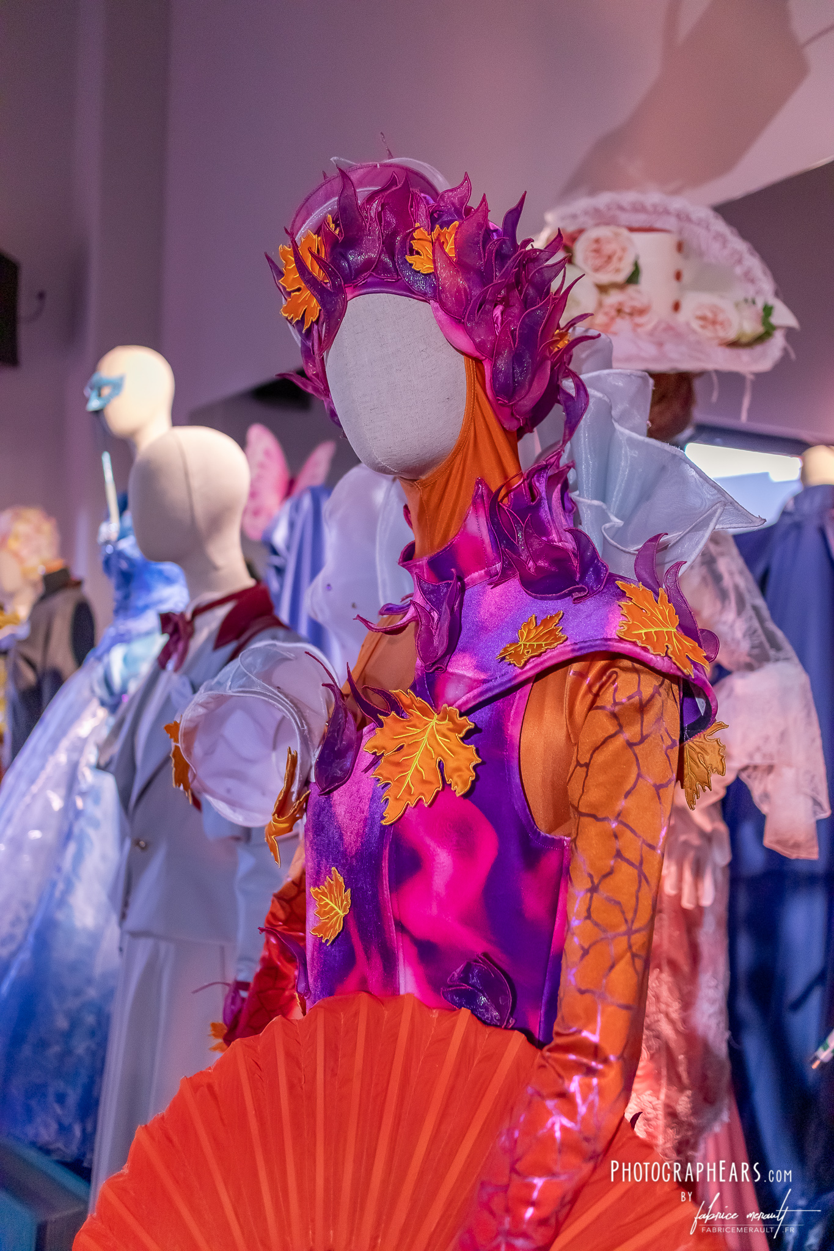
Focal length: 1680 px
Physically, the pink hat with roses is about 0.46 m in length.
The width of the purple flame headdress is 0.39 m.
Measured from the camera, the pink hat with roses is 2.85 m away.
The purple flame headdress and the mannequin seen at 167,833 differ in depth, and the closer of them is the purple flame headdress.
